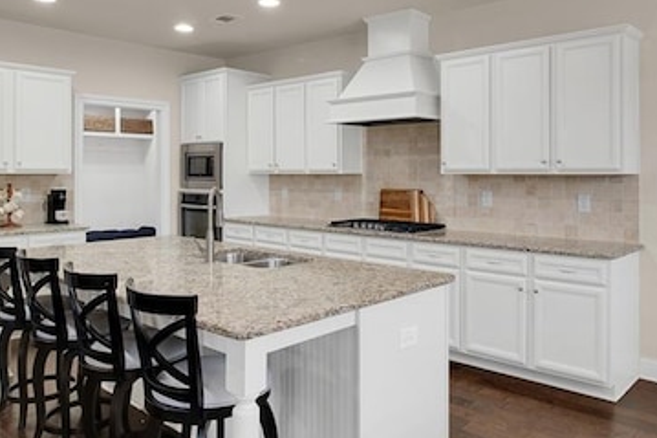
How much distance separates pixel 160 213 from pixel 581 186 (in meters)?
4.29

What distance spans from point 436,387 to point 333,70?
377cm

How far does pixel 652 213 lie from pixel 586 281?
741mm

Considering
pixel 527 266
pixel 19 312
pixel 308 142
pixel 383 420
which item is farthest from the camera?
pixel 308 142

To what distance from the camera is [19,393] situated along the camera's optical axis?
3.67 meters

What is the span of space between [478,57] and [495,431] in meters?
2.51

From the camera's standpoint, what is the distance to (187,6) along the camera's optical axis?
4656mm

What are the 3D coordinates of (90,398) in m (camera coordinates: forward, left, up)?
(2.85, 1.08, -0.80)

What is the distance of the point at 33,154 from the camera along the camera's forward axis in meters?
5.15

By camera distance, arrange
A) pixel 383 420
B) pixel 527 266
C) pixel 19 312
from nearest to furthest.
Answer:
pixel 383 420 < pixel 19 312 < pixel 527 266

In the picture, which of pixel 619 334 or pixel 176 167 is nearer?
pixel 619 334

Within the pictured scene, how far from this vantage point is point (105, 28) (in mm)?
5400

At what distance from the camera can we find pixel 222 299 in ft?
7.74

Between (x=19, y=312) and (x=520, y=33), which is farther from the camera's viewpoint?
(x=520, y=33)

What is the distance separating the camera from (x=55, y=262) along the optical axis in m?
2.84

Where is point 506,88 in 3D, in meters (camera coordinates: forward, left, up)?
(4.11, -1.26, 0.92)

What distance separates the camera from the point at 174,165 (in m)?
6.49

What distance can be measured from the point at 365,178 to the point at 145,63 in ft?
8.71

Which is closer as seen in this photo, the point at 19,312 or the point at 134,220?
the point at 19,312

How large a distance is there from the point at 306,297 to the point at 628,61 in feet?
8.86

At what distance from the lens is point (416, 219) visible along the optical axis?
5063mm

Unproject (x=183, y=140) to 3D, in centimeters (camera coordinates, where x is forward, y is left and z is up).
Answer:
(647, 157, 87)

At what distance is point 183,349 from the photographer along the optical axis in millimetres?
2556
